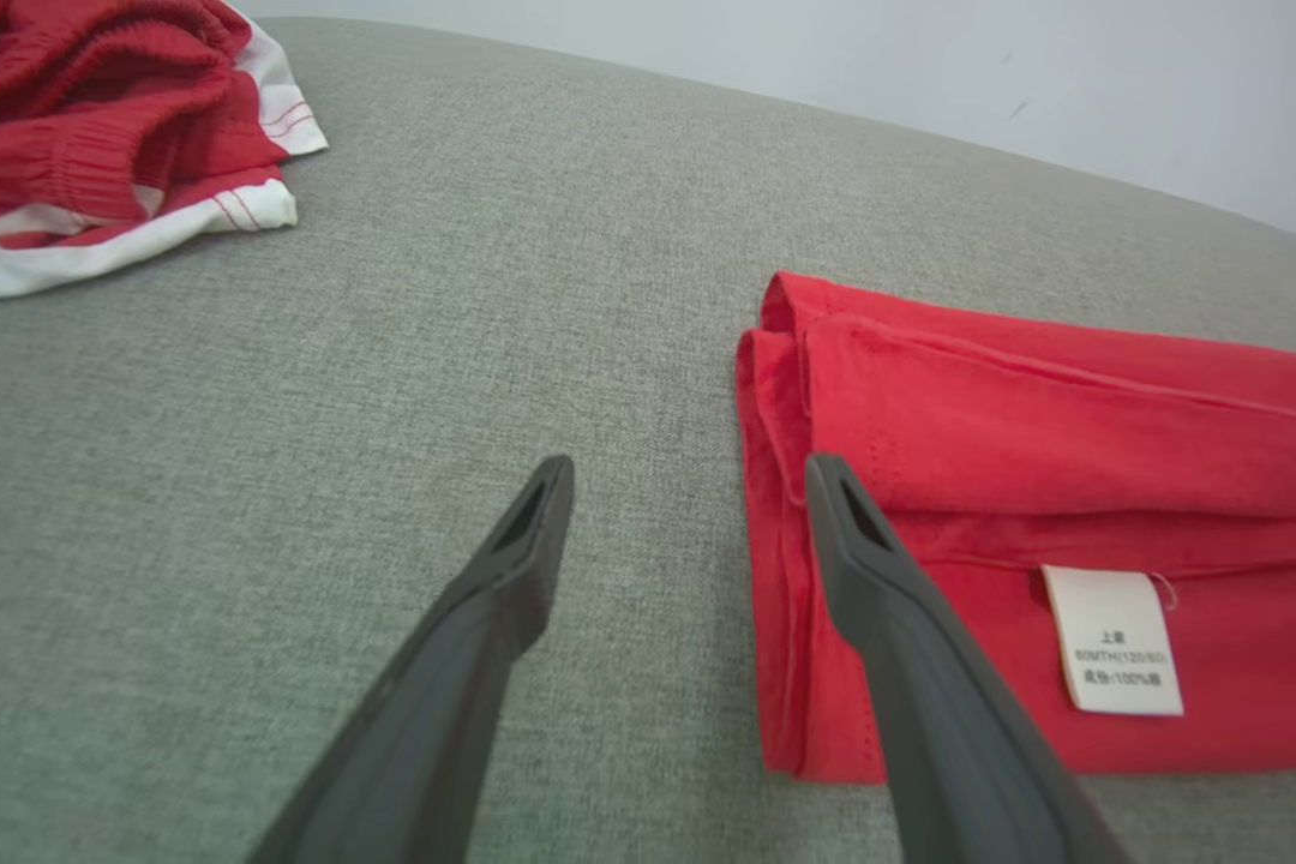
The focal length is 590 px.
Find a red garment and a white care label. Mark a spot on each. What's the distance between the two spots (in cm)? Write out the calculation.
Red garment: pixel (1224, 466), depth ~ 13.2 cm
White care label: pixel (1117, 655), depth ~ 12.0 cm
Difference across the image ~ 5.3 cm
Depth difference = 13.2 - 12.0 = 1.2 cm
Straight-line distance = sqrt(difference across the image**2 + depth difference**2) = sqrt(5.3**2 + 1.2**2) = 5.4 cm
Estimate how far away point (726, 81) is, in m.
0.523
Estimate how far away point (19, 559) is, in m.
0.108
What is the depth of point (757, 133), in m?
0.284
